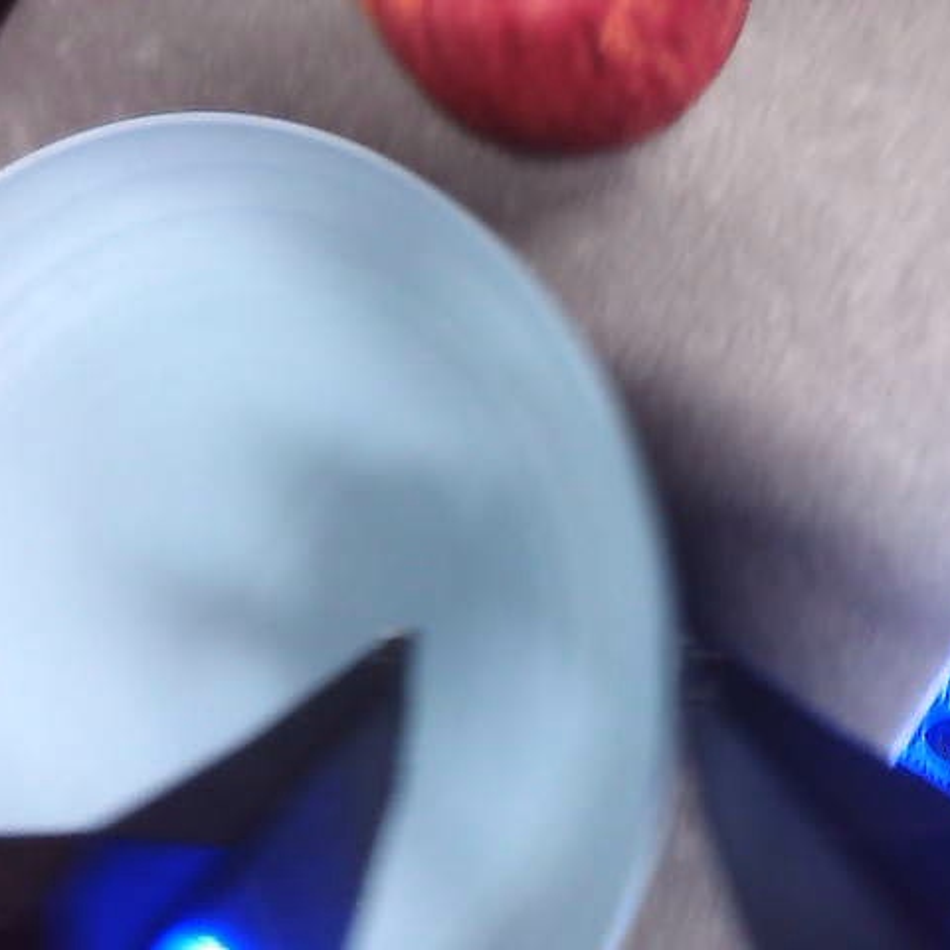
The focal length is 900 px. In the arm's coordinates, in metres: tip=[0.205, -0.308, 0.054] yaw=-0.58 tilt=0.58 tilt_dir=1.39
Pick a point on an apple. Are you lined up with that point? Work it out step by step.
Apple: pixel (541, 74)
Going straight down, the gripper lands at: (596, 651)
Error right in the picture ~ -0.003 m
Error up in the picture ~ 0.103 m
Picture right, in the arm's axes = (cos(yaw), sin(yaw)) = (cos(-0.58), sin(-0.58)) = (0.836, -0.548)
Picture up, in the arm's axes = (-sin(yaw), cos(yaw)) = (0.548, 0.836)
Move = error right * picture right + error up * picture up = -0.003 * (0.836, -0.548) + 0.103 * (0.548, 0.836) = (0.054, 0.088) m
Goal = tip + move = (0.205, -0.308) + (0.054, 0.088) = (0.259, -0.220) m
Length of the move = sqrt(0.054**2 + 0.088**2) = 0.103 m
Lined up (within 0.02 m)? 0.103 >= 0.02, so no
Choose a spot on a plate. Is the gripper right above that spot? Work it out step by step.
Plate: pixel (246, 416)
Going straight down, the gripper lands at: (596, 651)
Error right in the picture ~ -0.076 m
Error up in the picture ~ 0.051 m
Picture right, in the arm's axes = (cos(yaw), sin(yaw)) = (cos(-0.58), sin(-0.58)) = (0.836, -0.548)
Picture up, in the arm's axes = (-sin(yaw), cos(yaw)) = (0.548, 0.836)
Move = error right * picture right + error up * picture up = -0.076 * (0.836, -0.548) + 0.051 * (0.548, 0.836) = (-0.036, 0.084) m
Goal = tip + move = (0.205, -0.308) + (-0.036, 0.084) = (0.169, -0.224) m
Length of the move = sqrt((-0.036)**2 + 0.084**2) = 0.091 m
Lined up (within 0.02 m)? 0.091 >= 0.02, so no
